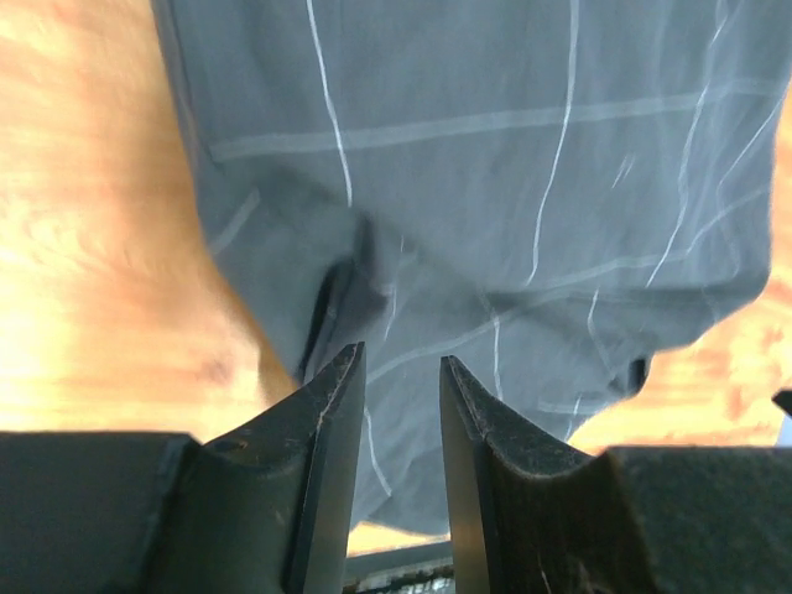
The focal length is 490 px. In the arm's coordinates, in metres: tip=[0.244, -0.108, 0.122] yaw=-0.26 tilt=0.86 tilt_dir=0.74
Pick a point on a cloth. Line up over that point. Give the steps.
Cloth: at (521, 188)
Where the gripper would land: (292, 305)
Gap right in the picture ≈ 0.127 m
Gap up in the picture ≈ 0.061 m
Picture right, in the arm's axes = (cos(yaw), sin(yaw)) = (cos(-0.26), sin(-0.26)) = (0.966, -0.257)
Picture up, in the arm's axes = (-sin(yaw), cos(yaw)) = (0.257, 0.966)
Move = gap right × picture right + gap up × picture up = 0.127 × (0.966, -0.257) + 0.061 × (0.257, 0.966) = (0.138, 0.026) m
New position = tip + move = (0.244, -0.108) + (0.138, 0.026) = (0.382, -0.082) m
Length of the move = √(0.138² + 0.026²) = 0.140 m
Lined up before the move (within 0.02 m)? 0.140 ≥ 0.02, so no
